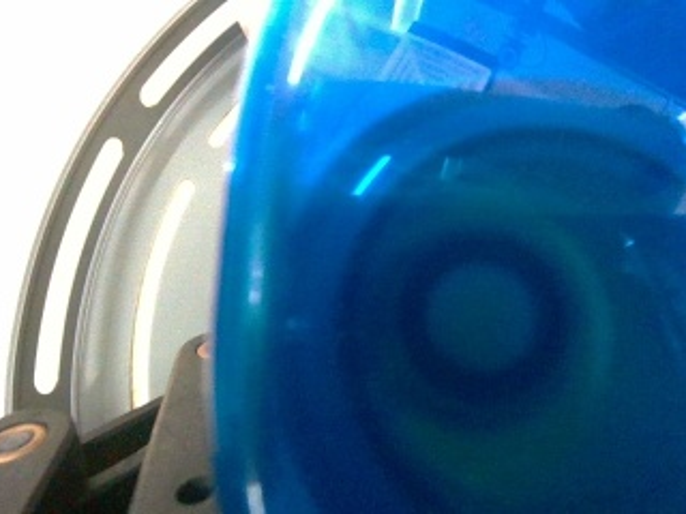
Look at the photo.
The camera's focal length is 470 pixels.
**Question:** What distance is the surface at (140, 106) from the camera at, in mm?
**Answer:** 221

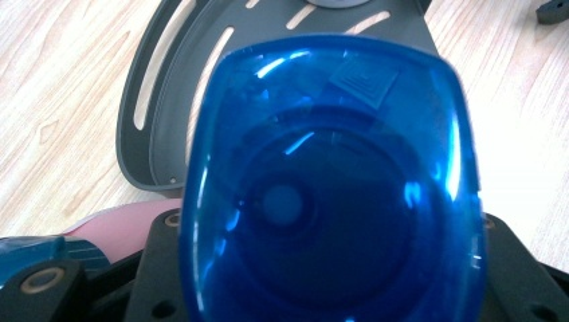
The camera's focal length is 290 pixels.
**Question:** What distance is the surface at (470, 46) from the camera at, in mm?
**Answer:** 216

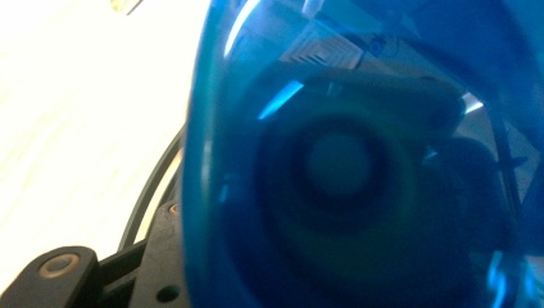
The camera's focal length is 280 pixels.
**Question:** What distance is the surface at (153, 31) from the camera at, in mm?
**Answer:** 257

